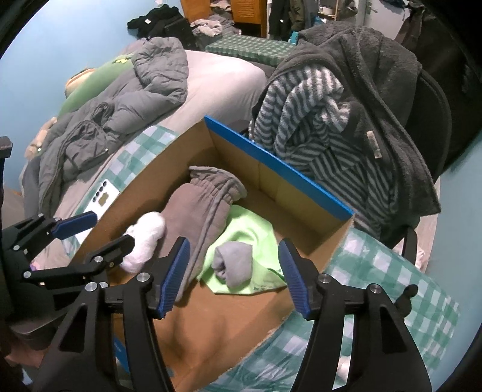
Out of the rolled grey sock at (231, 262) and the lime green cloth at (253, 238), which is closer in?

The rolled grey sock

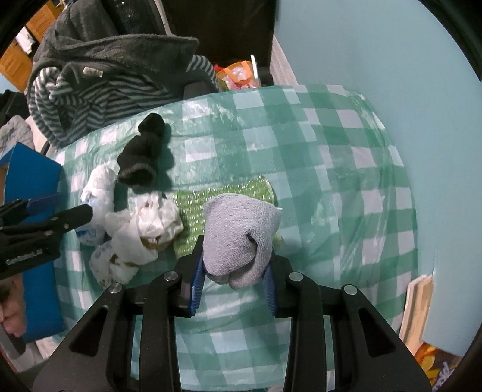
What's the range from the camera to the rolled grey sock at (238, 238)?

85 millimeters

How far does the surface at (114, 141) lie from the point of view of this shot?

221 millimeters

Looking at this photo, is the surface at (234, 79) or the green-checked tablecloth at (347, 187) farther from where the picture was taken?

The surface at (234, 79)

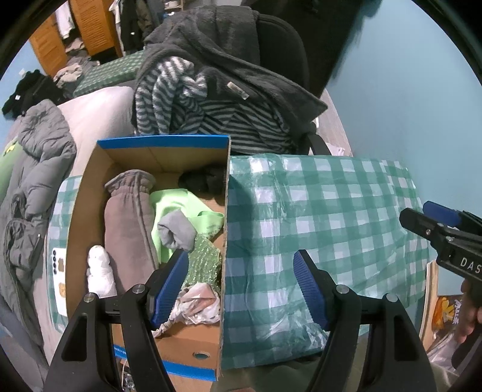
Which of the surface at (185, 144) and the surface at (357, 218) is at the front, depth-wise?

The surface at (185, 144)

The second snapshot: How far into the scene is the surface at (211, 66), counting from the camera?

382 millimeters

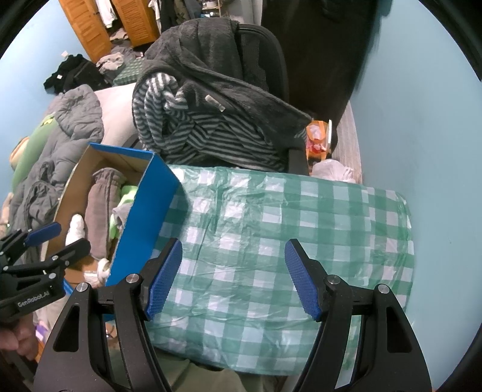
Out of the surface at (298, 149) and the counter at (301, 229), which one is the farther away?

The surface at (298, 149)

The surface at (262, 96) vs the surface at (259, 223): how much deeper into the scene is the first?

57 millimeters

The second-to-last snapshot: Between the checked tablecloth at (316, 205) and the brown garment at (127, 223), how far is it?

329 millimeters

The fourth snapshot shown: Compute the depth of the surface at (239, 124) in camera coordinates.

505 millimeters

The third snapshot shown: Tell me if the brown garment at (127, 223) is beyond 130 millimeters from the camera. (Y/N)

Y

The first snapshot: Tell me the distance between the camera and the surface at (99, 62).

914 millimeters

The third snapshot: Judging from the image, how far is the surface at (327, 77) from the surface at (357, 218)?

925 millimeters

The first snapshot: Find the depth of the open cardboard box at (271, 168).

214 millimeters

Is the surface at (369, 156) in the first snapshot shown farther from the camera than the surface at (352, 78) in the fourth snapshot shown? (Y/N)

N

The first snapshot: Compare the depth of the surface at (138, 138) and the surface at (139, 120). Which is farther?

The surface at (139, 120)

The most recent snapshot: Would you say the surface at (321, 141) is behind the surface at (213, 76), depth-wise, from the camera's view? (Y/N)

Y

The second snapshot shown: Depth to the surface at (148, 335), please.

43 millimeters

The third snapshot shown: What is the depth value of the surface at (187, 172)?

319 millimeters

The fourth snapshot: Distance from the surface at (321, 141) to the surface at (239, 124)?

493 millimeters

